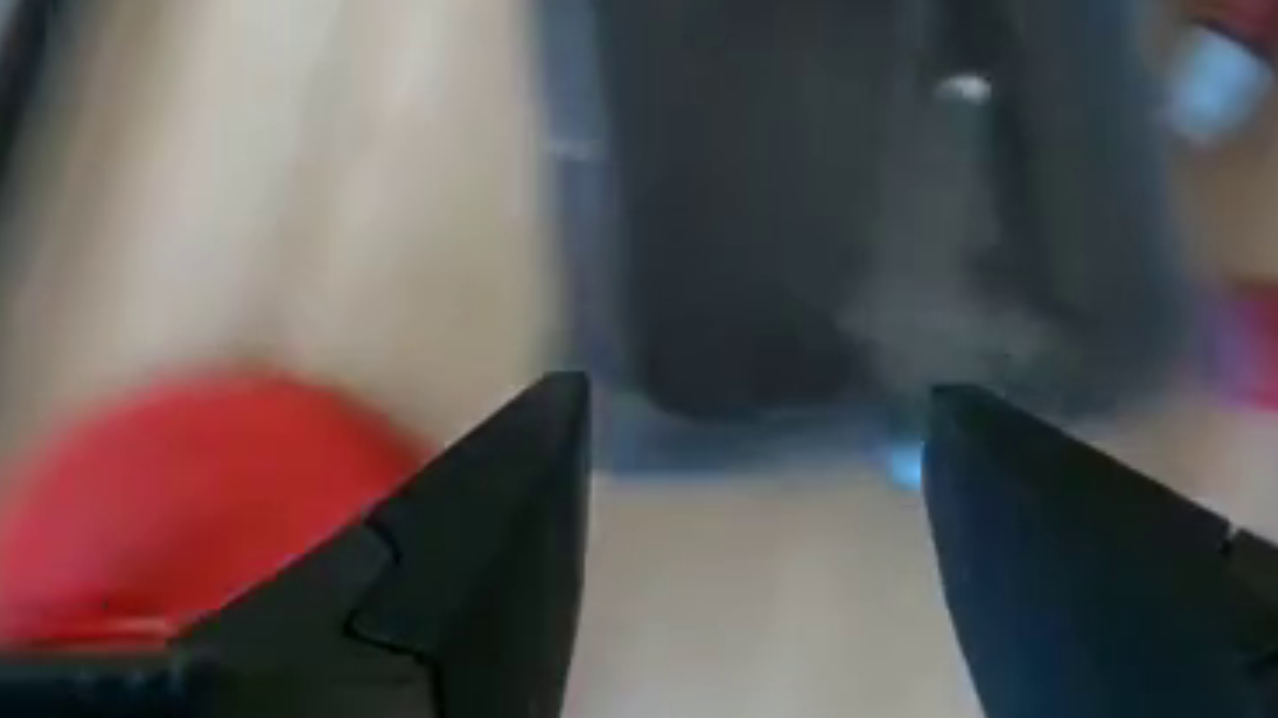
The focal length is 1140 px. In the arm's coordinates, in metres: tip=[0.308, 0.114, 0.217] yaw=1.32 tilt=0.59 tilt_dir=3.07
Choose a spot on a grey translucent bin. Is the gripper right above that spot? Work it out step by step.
Grey translucent bin: at (845, 92)
Where the gripper would land: (806, 481)
Error right in the picture ≈ 0.014 m
Error up in the picture ≈ 0.109 m
Picture right, in the arm's axes = (cos(yaw), sin(yaw)) = (cos(1.32), sin(1.32)) = (0.248, 0.969)
Picture up, in the arm's axes = (-sin(yaw), cos(yaw)) = (-0.969, 0.248)
Move = error right × picture right + error up × picture up = 0.014 × (0.248, 0.969) + 0.109 × (-0.969, 0.248) = (-0.102, 0.041) m
Goal = tip + move = (0.308, 0.114) + (-0.102, 0.041) = (0.206, 0.155) m
Distance to move = √((-0.102)² + 0.041²) = 0.110 m
Lined up (within 0.02 m)? 0.110 ≥ 0.02, so no
